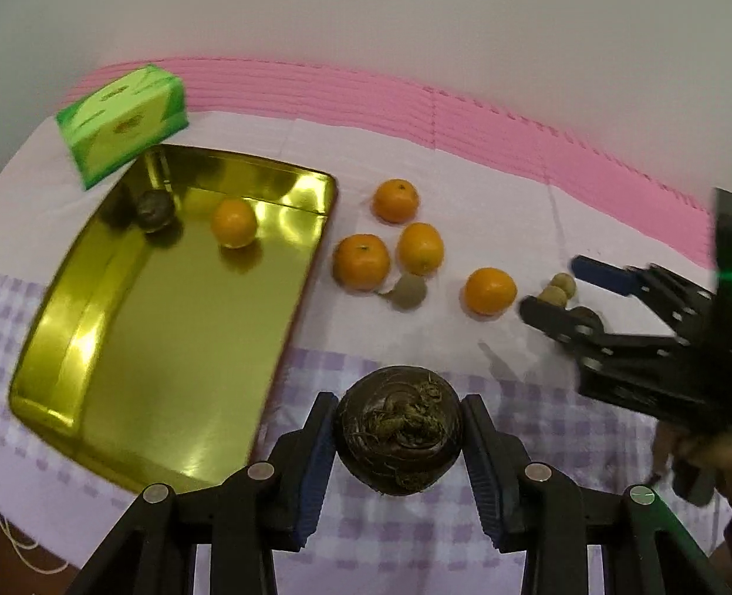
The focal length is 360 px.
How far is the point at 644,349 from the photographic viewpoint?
0.469ft

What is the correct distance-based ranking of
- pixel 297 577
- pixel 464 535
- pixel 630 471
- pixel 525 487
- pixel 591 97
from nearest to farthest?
1. pixel 525 487
2. pixel 297 577
3. pixel 464 535
4. pixel 630 471
5. pixel 591 97

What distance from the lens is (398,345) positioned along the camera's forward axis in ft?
0.82

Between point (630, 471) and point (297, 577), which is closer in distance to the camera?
point (297, 577)

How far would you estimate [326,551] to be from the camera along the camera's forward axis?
17.4 cm

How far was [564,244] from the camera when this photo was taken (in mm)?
331

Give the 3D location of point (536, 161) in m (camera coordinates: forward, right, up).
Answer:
(0.395, 0.209, 0.172)

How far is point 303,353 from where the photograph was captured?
0.771 feet

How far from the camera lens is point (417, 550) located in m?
0.18

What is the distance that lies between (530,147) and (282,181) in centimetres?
33.1

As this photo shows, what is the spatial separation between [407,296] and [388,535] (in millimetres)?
160

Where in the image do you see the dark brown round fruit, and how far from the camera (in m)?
(398, 431), 0.095 m

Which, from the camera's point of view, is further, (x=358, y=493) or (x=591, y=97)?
(x=591, y=97)

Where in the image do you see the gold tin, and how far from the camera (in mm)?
(162, 310), 232 mm

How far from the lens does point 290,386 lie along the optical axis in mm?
223

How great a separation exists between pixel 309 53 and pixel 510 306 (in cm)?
41.7

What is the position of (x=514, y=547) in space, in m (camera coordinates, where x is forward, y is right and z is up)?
(0.058, 0.030, -0.053)

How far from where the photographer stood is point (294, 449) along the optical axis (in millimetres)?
85

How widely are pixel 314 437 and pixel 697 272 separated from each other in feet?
1.98
